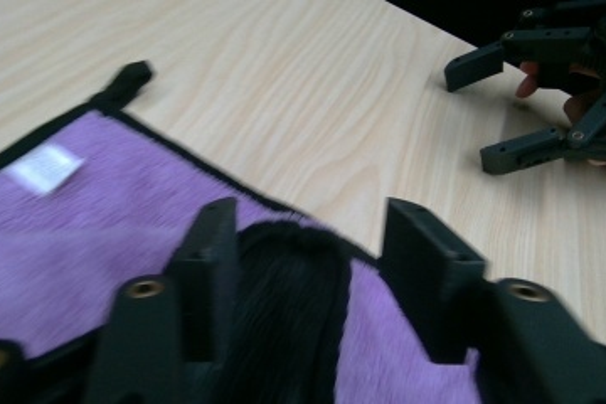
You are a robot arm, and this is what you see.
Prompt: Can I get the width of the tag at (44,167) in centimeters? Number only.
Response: 2.3

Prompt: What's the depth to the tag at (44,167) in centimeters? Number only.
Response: 16.3

